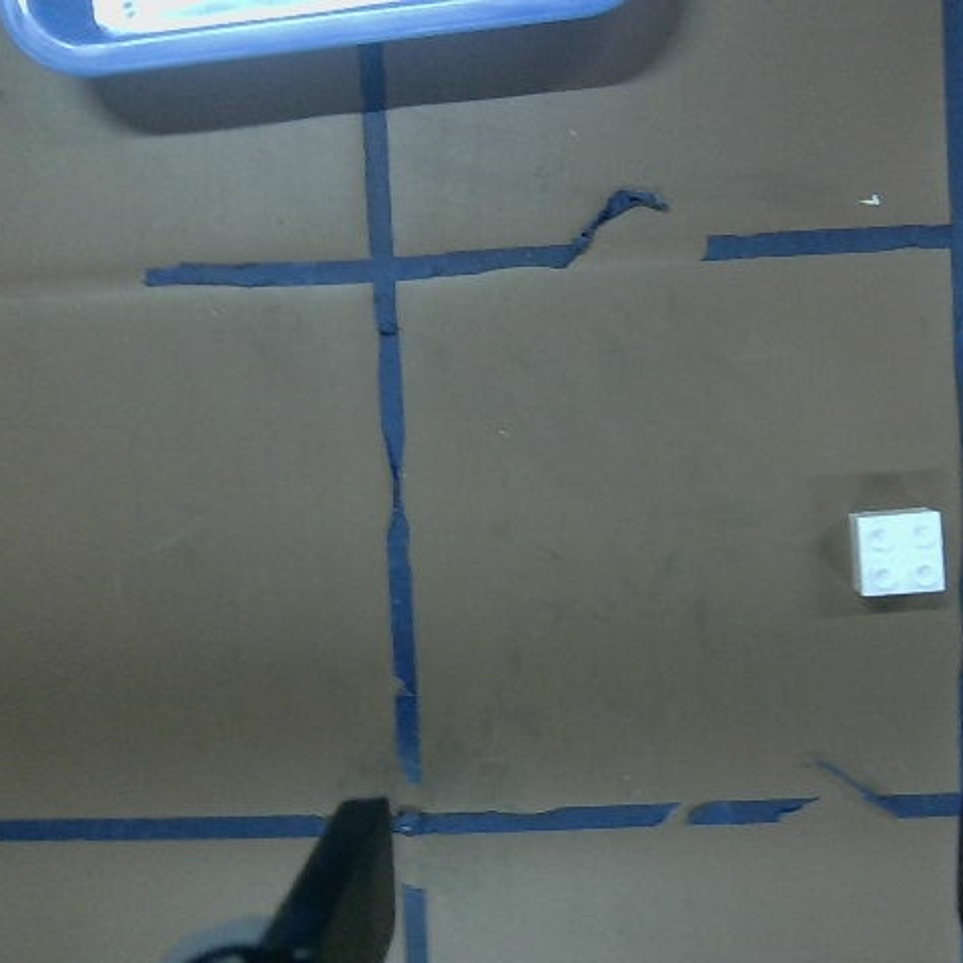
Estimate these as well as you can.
Tell me whether the jaws would still fall short of the white block once pushed 4.5 inches along their axis.
yes

Lateral offset, tool tip to the white block (inches)?
4.1 inches right, approximately.

